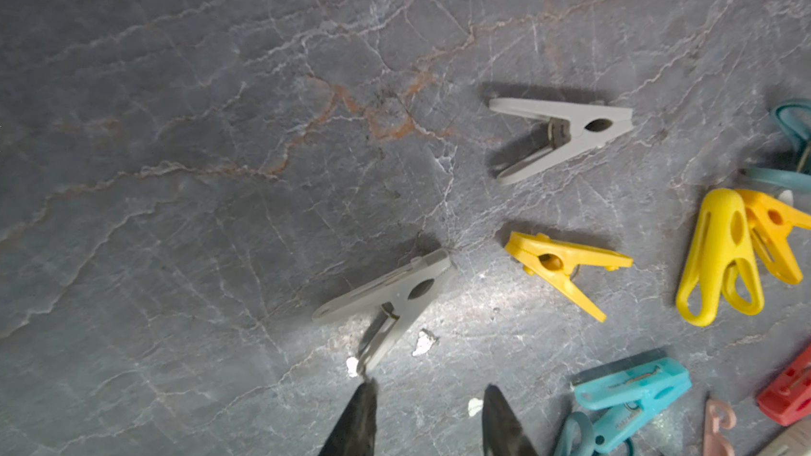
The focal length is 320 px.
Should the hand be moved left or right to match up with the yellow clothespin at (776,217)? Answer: Right, as far as I can tell.
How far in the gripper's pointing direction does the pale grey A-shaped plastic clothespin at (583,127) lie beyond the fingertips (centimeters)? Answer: Around 5.8 cm to go.
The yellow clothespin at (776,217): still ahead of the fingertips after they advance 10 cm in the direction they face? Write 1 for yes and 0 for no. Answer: 0
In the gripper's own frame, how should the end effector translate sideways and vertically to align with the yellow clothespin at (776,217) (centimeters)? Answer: To line the gripper up with the yellow clothespin at (776,217) in its own frame, it should move 15.9 cm right and 2.1 cm up.
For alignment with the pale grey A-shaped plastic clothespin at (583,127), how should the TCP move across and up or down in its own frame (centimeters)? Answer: The gripper should go 5.8 cm right and 6.1 cm up.
